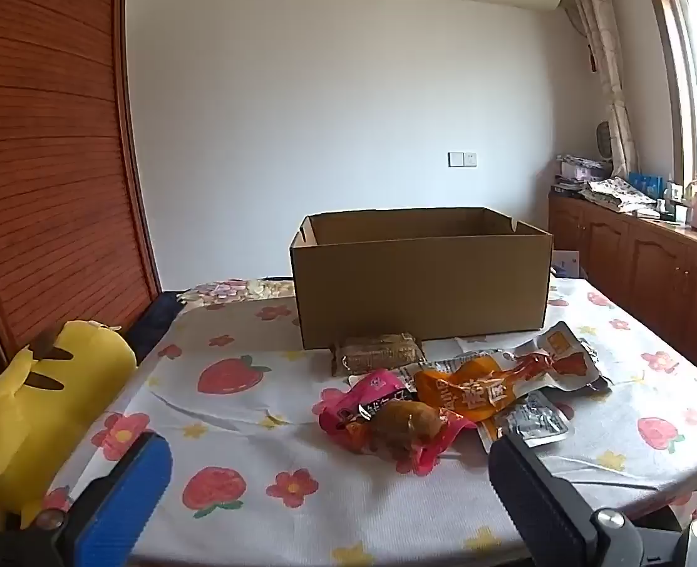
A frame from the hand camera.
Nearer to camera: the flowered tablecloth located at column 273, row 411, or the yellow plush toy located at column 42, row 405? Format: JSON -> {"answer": "flowered tablecloth"}
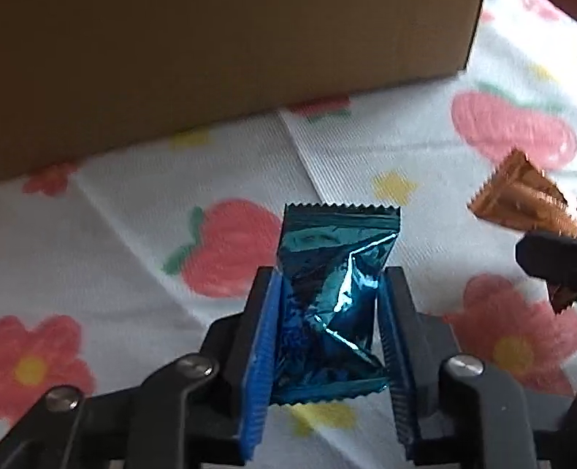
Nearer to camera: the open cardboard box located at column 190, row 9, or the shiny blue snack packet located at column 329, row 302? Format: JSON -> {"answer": "shiny blue snack packet"}
